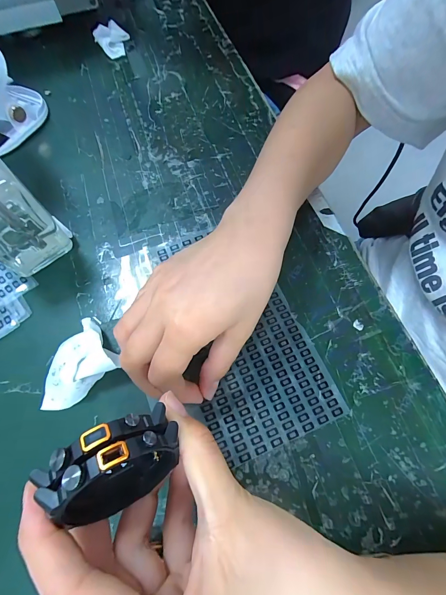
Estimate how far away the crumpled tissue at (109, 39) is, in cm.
38.2
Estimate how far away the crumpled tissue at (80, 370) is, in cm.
21.1
